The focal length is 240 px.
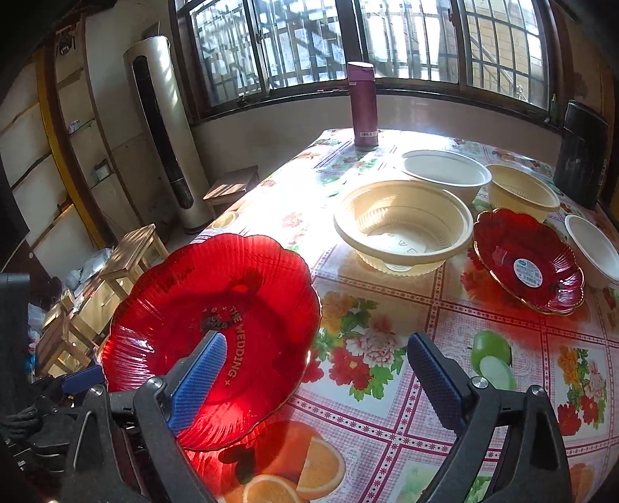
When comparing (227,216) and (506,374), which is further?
(227,216)

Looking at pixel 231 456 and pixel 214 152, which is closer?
pixel 231 456

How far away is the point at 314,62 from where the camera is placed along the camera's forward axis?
1089 mm

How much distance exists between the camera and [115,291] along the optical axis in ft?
3.077

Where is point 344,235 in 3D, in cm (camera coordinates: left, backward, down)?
(-2.5, -20.7, -2.8)

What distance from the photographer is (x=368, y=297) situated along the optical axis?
8.30 inches

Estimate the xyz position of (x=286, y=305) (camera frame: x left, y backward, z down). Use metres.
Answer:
(0.025, -0.198, 0.033)

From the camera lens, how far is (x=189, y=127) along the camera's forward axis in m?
1.546

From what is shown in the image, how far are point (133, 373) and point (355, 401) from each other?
0.186 m

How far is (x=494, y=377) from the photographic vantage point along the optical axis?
130 mm

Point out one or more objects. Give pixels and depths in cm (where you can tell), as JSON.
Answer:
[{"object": "white bowl", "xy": [444, 174], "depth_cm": 32.6}, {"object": "small red scalloped dish", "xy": [530, 263]}, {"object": "maroon flask", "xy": [363, 104], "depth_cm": 45.8}, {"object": "smaller cream bowl", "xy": [521, 192]}]

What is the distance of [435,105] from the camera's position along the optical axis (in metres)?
0.909

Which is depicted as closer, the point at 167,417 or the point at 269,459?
the point at 167,417

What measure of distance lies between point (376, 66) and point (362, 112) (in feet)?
3.239

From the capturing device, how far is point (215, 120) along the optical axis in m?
1.463

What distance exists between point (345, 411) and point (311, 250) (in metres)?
0.177

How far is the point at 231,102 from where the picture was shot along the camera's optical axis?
1.420 meters

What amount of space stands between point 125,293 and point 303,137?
4.650ft
